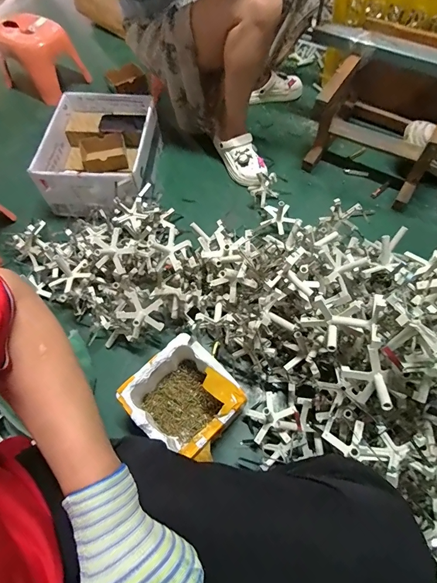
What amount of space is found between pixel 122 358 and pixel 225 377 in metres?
0.293

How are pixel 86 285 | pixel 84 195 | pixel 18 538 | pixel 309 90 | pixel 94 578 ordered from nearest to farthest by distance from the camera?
1. pixel 94 578
2. pixel 18 538
3. pixel 86 285
4. pixel 84 195
5. pixel 309 90

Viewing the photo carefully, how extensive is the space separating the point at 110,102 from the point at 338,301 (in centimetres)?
94.7

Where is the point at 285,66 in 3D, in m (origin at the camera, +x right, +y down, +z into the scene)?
(0.285, -0.955, 1.450)

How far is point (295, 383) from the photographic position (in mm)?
735

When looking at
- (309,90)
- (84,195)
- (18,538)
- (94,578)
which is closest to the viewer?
(94,578)

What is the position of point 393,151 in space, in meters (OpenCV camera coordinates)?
(0.529, -0.425, 1.032)

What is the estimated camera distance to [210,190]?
113.2 cm

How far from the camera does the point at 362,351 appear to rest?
2.104 feet

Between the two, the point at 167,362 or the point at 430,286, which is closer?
the point at 430,286

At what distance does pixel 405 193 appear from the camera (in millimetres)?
1038

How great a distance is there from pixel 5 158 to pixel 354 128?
4.005 ft

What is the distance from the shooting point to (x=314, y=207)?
1091 millimetres

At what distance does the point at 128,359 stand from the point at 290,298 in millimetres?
420

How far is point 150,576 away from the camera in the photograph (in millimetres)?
253

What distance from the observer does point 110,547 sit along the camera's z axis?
26.1 cm

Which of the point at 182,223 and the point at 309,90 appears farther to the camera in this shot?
the point at 309,90

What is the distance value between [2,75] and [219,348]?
1359mm

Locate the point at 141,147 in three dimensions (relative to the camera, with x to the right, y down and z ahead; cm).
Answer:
(-21.4, -40.0, 94.7)

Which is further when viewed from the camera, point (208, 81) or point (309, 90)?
point (309, 90)

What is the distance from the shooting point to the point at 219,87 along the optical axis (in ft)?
3.618

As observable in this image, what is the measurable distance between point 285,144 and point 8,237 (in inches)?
36.43

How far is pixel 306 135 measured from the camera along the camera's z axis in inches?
46.67
